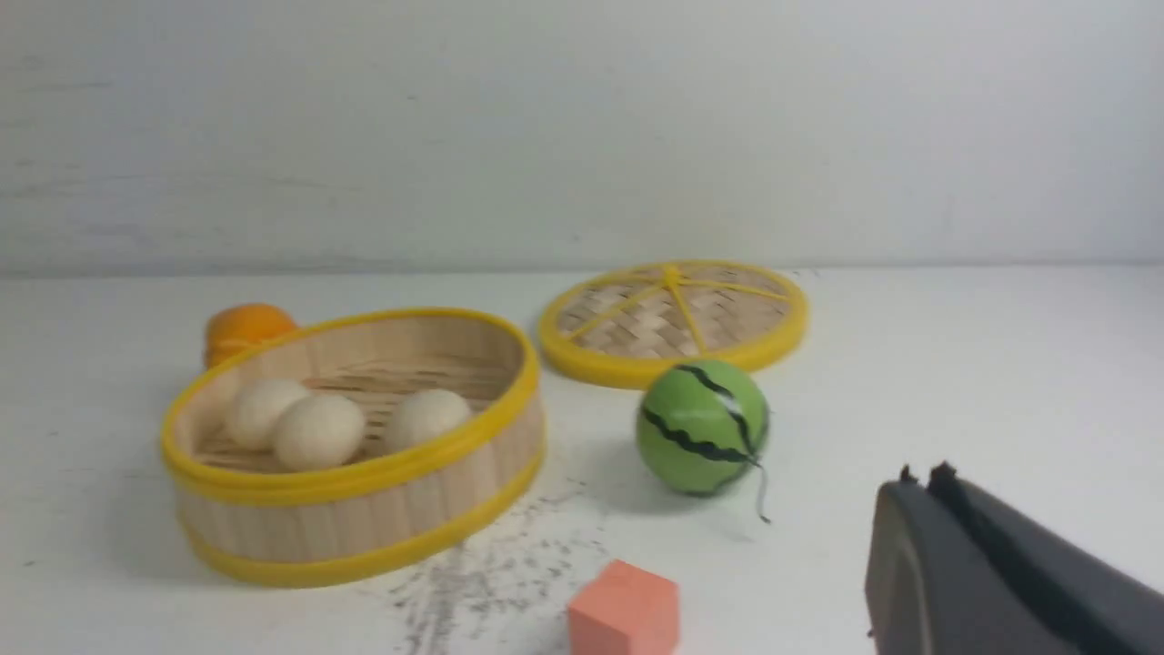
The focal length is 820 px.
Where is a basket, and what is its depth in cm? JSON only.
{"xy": [313, 529], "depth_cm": 42.4}
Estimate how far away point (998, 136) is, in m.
0.699
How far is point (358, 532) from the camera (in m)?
0.428
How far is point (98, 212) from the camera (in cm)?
93.5
